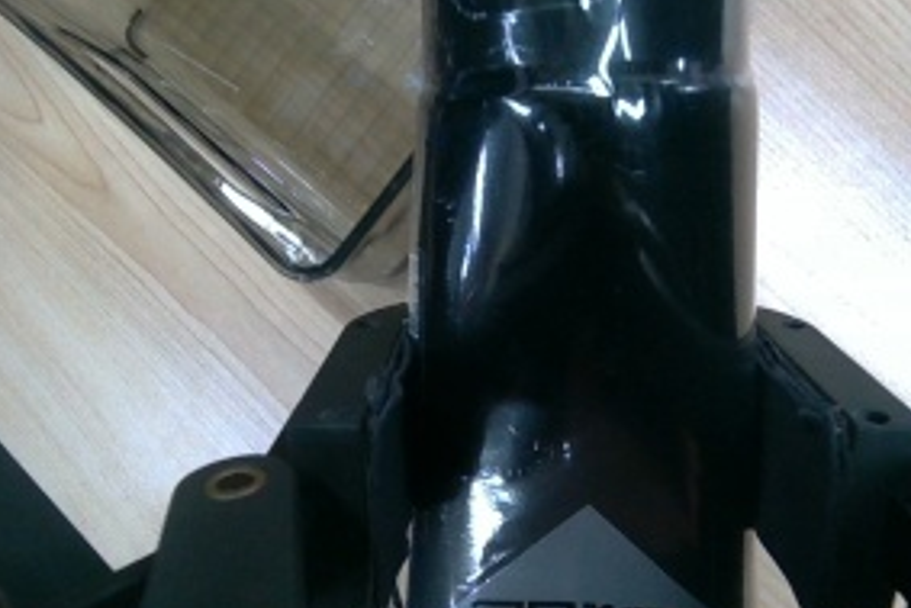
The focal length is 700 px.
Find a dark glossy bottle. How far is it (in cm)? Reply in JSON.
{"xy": [584, 307], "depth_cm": 7.4}
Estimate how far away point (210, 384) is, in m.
0.242
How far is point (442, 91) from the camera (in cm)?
7.7
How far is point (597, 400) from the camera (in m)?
0.075
